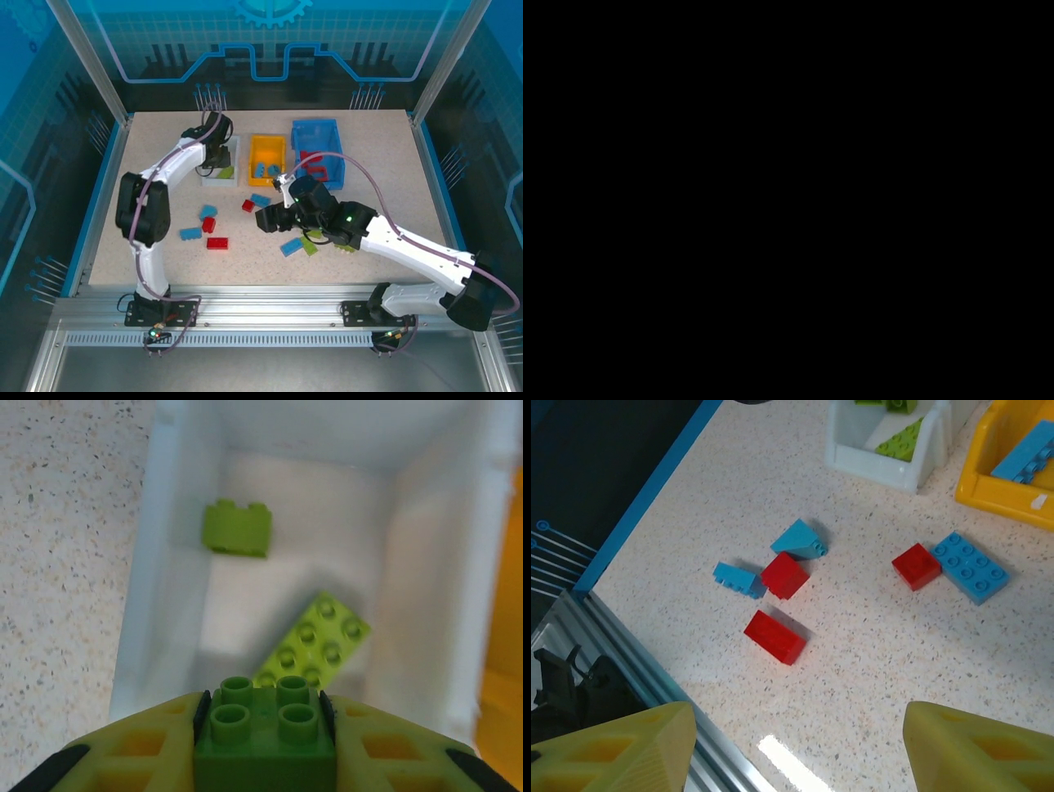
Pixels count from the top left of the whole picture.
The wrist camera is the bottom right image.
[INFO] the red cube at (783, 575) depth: 35.0 cm
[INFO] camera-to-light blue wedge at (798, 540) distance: 35.5 cm
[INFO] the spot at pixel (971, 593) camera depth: 27.3 cm
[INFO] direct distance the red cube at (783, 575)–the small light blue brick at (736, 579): 6.3 cm
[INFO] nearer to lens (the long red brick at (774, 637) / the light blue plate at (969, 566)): The light blue plate
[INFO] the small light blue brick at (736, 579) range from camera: 37.7 cm
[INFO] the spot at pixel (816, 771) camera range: 29.4 cm
